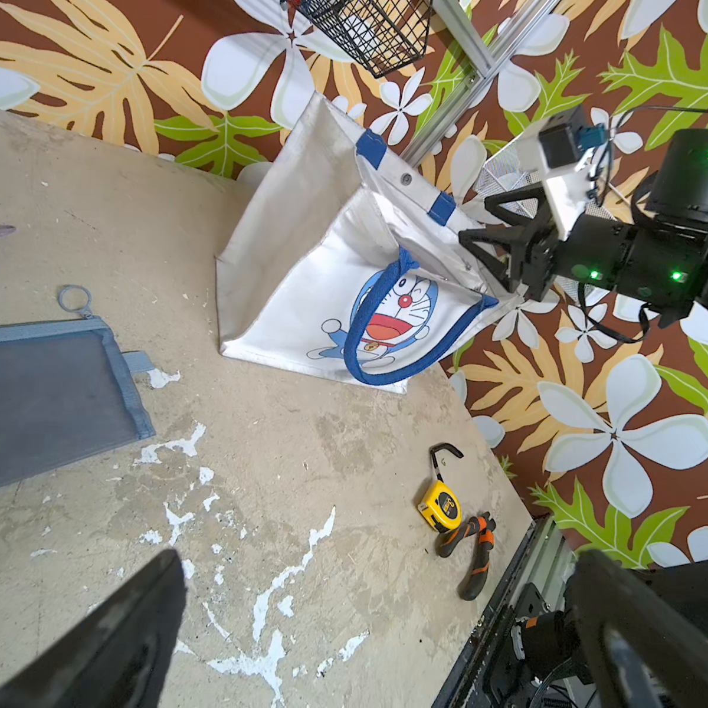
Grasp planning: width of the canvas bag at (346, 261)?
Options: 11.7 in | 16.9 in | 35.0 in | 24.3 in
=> 11.7 in
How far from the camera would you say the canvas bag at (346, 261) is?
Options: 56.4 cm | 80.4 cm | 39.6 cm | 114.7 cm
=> 39.6 cm
